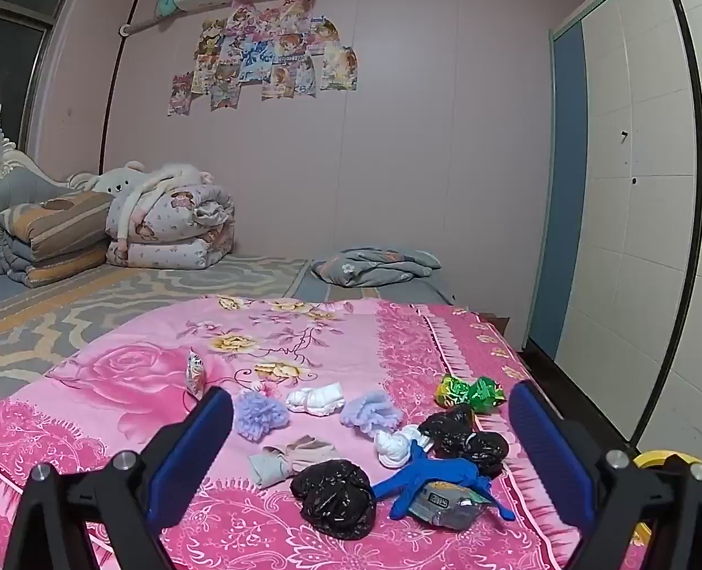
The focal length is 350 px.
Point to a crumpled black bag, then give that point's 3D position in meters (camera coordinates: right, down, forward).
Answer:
[335, 498], at (-0.015, 0.180, 0.251)

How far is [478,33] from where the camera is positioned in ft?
5.027

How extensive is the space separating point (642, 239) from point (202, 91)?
94.92 inches

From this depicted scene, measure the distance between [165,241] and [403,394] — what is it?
1.369 m

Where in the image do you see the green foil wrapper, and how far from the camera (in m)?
(471, 392), 0.472 m

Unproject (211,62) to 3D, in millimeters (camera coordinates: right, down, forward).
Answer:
(-896, -1401, 1708)

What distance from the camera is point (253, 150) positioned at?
1.835 m

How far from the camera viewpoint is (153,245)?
143.8 cm

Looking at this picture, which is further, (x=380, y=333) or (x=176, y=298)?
(x=176, y=298)

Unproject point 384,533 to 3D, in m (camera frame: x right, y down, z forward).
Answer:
(0.027, 0.223, 0.250)

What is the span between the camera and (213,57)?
66.91 inches

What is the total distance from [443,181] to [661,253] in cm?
120.7

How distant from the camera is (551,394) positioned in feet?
4.973

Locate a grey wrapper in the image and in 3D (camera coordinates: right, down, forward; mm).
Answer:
(443, 507), at (77, 190, 241)

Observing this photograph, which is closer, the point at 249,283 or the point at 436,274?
the point at 249,283

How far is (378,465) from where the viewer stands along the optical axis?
0.364m

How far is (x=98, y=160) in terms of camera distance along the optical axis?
1888 mm

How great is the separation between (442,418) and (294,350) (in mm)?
348

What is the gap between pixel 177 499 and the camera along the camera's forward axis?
71 millimetres

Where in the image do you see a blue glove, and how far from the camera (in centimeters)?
[427,474], 27.7 centimeters

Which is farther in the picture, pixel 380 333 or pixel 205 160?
pixel 205 160
